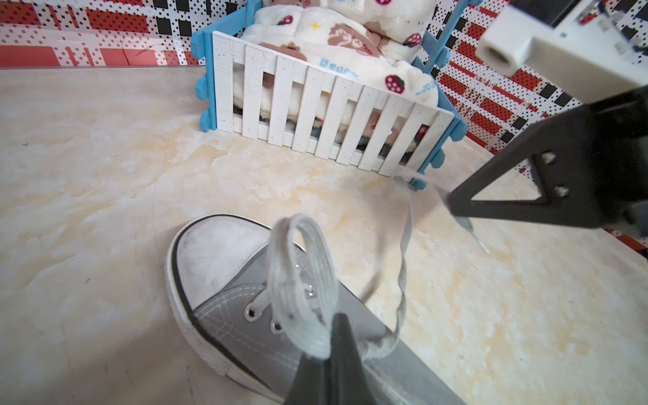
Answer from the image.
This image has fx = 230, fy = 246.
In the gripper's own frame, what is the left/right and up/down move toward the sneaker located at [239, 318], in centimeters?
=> Aligning the claw with the sneaker located at [239, 318] in the end effector's frame takes 4.9 centimeters to the left and 2.5 centimeters down.
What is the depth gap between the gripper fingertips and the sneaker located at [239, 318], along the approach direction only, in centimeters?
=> Along the tool axis, the sneaker located at [239, 318] sits beyond the tool tip by 2.3 centimeters.
